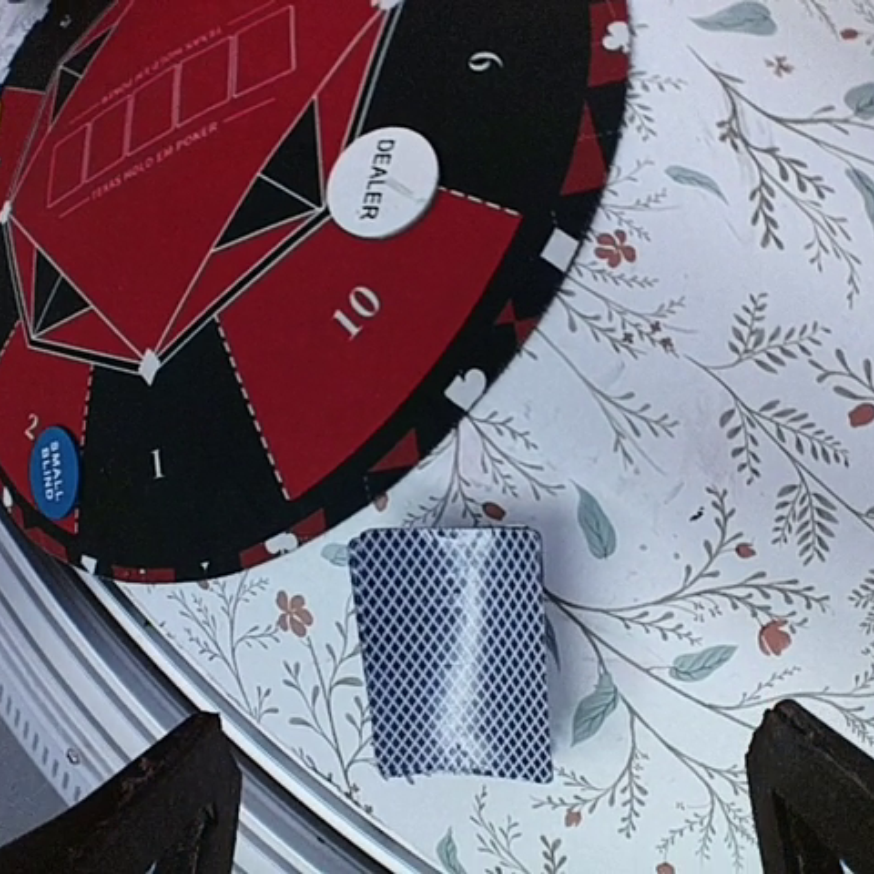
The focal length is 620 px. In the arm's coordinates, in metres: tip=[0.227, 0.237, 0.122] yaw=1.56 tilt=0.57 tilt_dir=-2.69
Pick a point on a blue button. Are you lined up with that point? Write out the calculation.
Blue button: at (55, 474)
Spot straight below the gripper: (585, 606)
Offset right in the picture ≈ -0.267 m
Offset up in the picture ≈ 0.047 m
Picture right, in the arm's axes = (cos(yaw), sin(yaw)) = (cos(1.56), sin(1.56)) = (0.011, 1.000)
Picture up, in the arm's axes = (-sin(yaw), cos(yaw)) = (-1.000, 0.011)
Move = offset right · picture right + offset up · picture up = -0.267 · (0.011, 1.000) + 0.047 · (-1.000, 0.011) = (-0.050, -0.266) m
Goal = tip + move = (0.227, 0.237) + (-0.050, -0.266) = (0.177, -0.029) m
Distance to move = √((-0.050)² + (-0.266)²) = 0.271 m
Lined up (within 0.02 m)? 0.271 ≥ 0.02, so no
